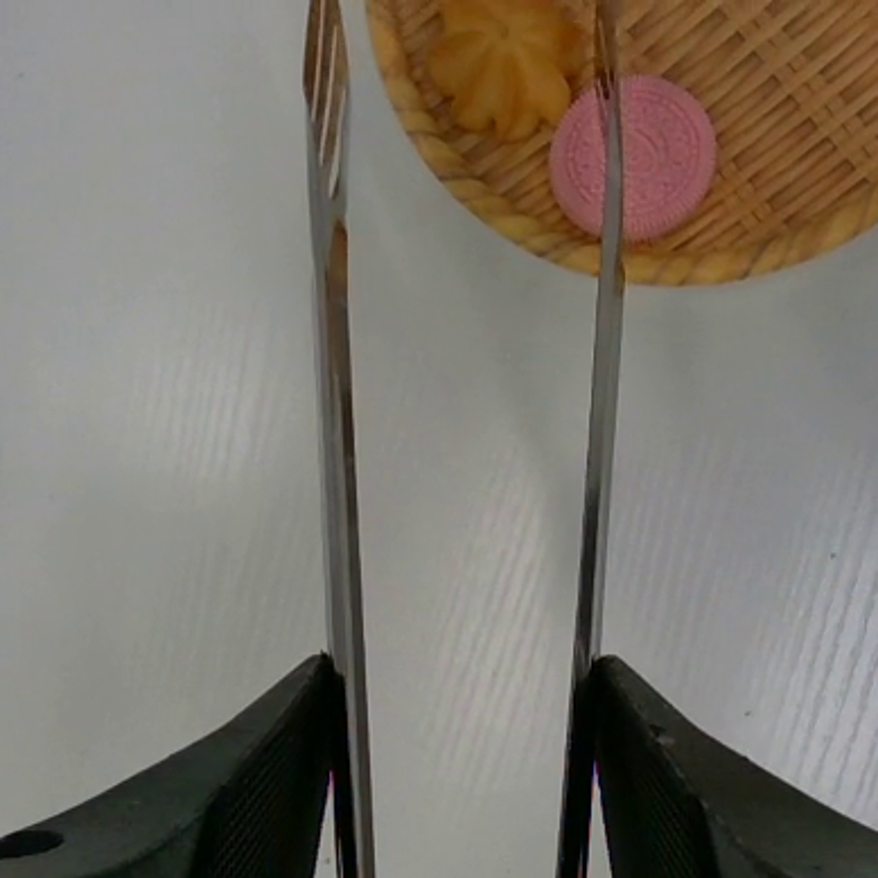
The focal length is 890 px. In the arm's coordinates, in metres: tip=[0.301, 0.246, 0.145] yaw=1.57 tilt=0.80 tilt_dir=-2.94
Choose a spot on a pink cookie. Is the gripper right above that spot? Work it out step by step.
Pink cookie: at (671, 152)
Spot straight below the gripper: (552, 578)
Error right in the picture ≈ 0.033 m
Error up in the picture ≈ 0.117 m
Picture right, in the arm's axes = (cos(yaw), sin(yaw)) = (cos(1.57), sin(1.57)) = (0.001, 1.000)
Picture up, in the arm's axes = (-sin(yaw), cos(yaw)) = (-1.000, 0.001)
Move = error right * picture right + error up * picture up = 0.033 * (0.001, 1.000) + 0.117 * (-1.000, 0.001) = (-0.117, 0.033) m
New position = tip + move = (0.301, 0.246) + (-0.117, 0.033) = (0.184, 0.279) m
Length of the move = sqrt((-0.117)^2 + 0.033^2) = 0.122 m
Lined up (within 0.02 m)? 0.122 >= 0.02, so no
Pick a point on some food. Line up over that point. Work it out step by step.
Food: at (506, 57)
Spot straight below the gripper: (552, 578)
Error right in the picture ≈ -0.010 m
Error up in the picture ≈ 0.142 m
Picture right, in the arm's axes = (cos(yaw), sin(yaw)) = (cos(1.57), sin(1.57)) = (0.001, 1.000)
Picture up, in the arm's axes = (-sin(yaw), cos(yaw)) = (-1.000, 0.001)
Move = error right * picture right + error up * picture up = -0.010 * (0.001, 1.000) + 0.142 * (-1.000, 0.001) = (-0.142, -0.010) m
New position = tip + move = (0.301, 0.246) + (-0.142, -0.010) = (0.159, 0.236) m
Length of the move = sqrt((-0.142)^2 + (-0.010)^2) = 0.142 m
Lined up before the move (within 0.02 m)? 0.142 >= 0.02, so no
